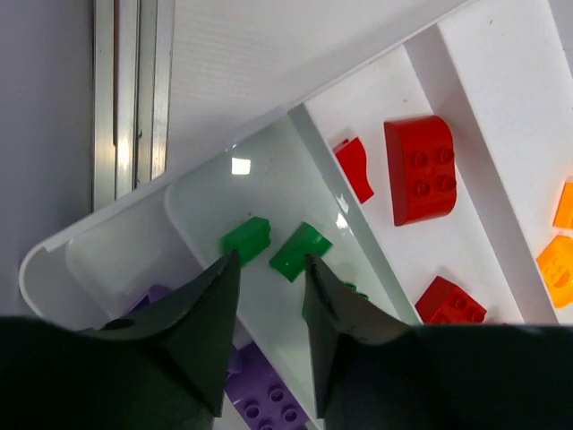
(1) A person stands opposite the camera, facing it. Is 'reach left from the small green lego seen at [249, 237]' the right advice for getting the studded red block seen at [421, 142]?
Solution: yes
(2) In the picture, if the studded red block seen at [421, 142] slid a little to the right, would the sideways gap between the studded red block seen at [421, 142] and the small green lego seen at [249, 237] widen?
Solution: yes
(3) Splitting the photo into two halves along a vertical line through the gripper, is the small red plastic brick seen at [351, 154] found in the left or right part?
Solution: right
